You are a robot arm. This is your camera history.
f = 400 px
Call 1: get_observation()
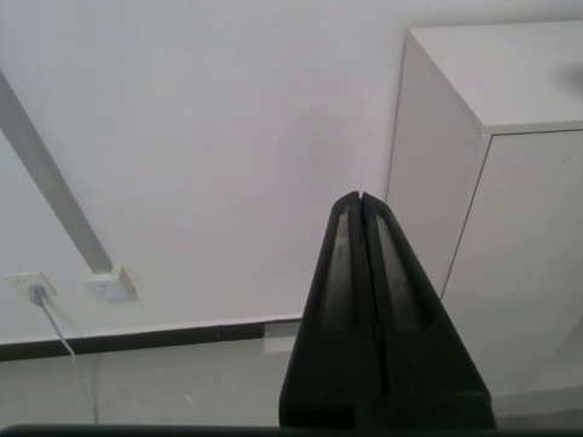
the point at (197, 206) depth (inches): 28.8
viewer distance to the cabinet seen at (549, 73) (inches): 14.8
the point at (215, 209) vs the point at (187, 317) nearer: point at (215, 209)
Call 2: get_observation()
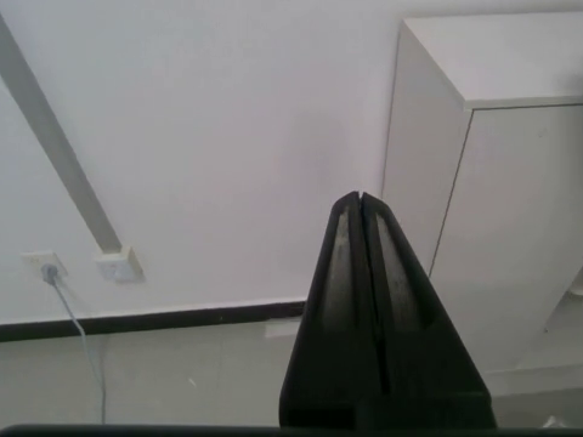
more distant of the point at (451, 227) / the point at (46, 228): point at (46, 228)
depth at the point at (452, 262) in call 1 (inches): 17.1
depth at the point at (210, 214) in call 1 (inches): 29.3
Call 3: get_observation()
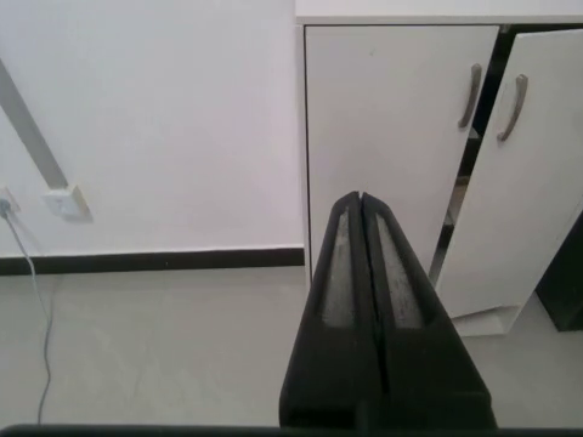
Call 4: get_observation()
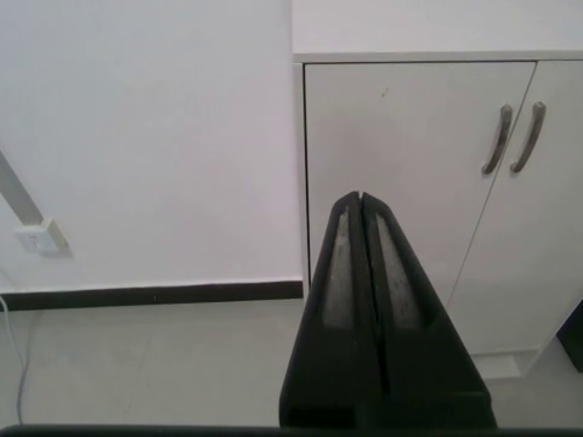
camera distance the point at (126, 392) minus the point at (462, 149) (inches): 18.8
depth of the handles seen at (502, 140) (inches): 17.1
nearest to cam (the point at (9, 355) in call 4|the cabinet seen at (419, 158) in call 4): cabinet seen at (419, 158) in call 4
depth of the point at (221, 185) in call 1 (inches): 27.6
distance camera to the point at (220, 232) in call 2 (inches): 33.6
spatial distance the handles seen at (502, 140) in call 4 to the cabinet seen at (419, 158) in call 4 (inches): 3.7
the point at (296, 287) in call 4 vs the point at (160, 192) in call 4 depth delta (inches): 8.0
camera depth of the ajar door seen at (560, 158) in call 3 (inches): 23.6
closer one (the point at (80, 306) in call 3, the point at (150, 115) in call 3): point at (150, 115) in call 3
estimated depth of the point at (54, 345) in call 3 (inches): 40.7
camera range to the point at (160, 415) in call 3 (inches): 35.1
